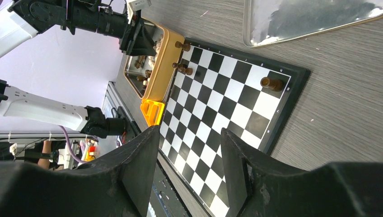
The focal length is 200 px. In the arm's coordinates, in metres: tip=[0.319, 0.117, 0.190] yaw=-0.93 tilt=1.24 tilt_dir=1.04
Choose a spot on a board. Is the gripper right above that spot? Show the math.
Board: pixel (226, 104)
Going straight down, the gripper lands at: (289, 136)
Offset right in the image ≈ -0.096 m
Offset up in the image ≈ 0.058 m
Image right, in the arm's axes = (cos(yaw), sin(yaw)) = (cos(-0.93), sin(-0.93)) = (0.598, -0.802)
Image up, in the arm's axes = (-sin(yaw), cos(yaw)) = (0.802, 0.598)
Move = offset right × image right + offset up × image up = -0.096 × (0.598, -0.802) + 0.058 × (0.802, 0.598) = (-0.011, 0.112) m
New position = tip + move = (0.319, 0.117) + (-0.011, 0.112) = (0.308, 0.229) m
Distance to move = √((-0.011)² + 0.112²) = 0.113 m
Lined up (within 0.02 m)? 0.113 ≥ 0.02, so no
